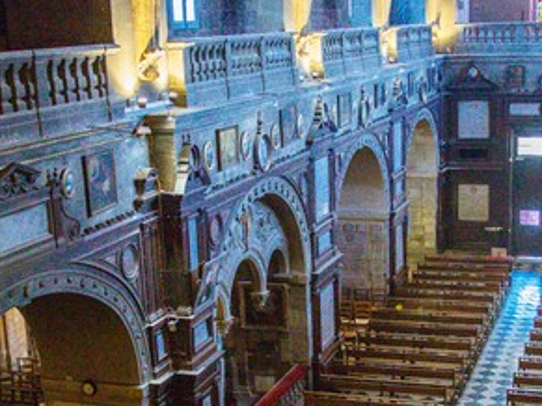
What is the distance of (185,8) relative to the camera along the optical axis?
60.9ft

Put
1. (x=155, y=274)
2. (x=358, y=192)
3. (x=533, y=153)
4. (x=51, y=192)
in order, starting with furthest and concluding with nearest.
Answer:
1. (x=533, y=153)
2. (x=358, y=192)
3. (x=155, y=274)
4. (x=51, y=192)

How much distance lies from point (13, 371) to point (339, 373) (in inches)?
263

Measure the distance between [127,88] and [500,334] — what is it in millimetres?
14336

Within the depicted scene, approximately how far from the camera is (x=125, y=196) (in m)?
13.0

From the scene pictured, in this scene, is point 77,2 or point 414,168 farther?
point 414,168

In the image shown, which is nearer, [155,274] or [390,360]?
[155,274]

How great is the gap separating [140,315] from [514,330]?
45.3 ft

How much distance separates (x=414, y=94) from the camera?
93.1 ft

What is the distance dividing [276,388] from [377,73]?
337 inches

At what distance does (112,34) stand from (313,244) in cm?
795

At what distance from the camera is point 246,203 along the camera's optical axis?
1676cm

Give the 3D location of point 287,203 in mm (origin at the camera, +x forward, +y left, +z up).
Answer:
(18598, -323, -33)

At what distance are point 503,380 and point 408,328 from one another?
2.66m

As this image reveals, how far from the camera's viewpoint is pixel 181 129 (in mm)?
13952

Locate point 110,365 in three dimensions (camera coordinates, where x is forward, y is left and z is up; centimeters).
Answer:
(1338, 215, -220)

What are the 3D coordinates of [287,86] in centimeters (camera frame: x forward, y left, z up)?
(1790, -31, 203)

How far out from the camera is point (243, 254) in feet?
57.7

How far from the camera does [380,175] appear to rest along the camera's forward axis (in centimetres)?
2496

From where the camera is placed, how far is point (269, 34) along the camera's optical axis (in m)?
17.1

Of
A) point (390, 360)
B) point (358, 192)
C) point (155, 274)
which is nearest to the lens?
point (155, 274)

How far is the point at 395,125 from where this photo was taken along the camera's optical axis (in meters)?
26.2

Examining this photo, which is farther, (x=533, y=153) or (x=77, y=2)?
(x=533, y=153)
